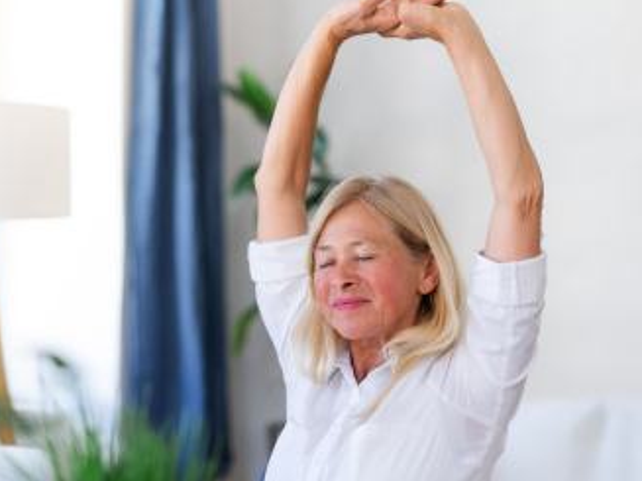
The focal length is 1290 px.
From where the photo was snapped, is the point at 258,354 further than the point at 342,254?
Yes

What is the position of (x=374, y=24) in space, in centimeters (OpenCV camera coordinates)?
(8, -33, 200)

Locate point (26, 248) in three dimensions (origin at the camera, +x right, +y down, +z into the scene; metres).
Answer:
(-1.06, 0.03, 4.59)

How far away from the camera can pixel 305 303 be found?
204 centimetres

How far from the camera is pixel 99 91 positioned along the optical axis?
474cm

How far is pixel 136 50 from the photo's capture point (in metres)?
4.79

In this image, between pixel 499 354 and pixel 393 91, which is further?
pixel 393 91

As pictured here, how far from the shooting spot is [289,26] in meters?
5.37

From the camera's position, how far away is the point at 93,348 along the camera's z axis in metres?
4.70

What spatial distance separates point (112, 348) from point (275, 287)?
9.19ft

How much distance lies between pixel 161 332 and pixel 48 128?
1505mm

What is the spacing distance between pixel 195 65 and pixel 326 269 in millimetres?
3074

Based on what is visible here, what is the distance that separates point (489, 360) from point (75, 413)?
1454mm

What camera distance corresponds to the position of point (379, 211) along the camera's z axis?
2028mm

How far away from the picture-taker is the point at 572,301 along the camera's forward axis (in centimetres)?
490

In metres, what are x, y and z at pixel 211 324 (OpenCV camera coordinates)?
(-0.43, 0.33, 5.07)

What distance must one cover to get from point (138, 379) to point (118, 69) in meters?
1.15

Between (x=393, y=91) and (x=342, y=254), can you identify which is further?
(x=393, y=91)

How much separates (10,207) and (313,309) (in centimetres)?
156

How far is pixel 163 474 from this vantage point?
0.38m

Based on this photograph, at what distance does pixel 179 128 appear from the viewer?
4.83 metres
